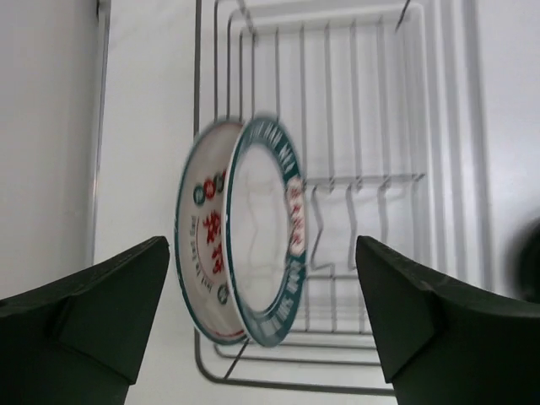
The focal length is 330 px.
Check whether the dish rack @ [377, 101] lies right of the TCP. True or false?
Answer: true
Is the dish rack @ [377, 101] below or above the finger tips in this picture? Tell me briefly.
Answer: In the picture, the dish rack @ [377, 101] is above the finger tips.
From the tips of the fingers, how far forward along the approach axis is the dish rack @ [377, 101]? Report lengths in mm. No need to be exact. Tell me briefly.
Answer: Estimated 265 millimeters.
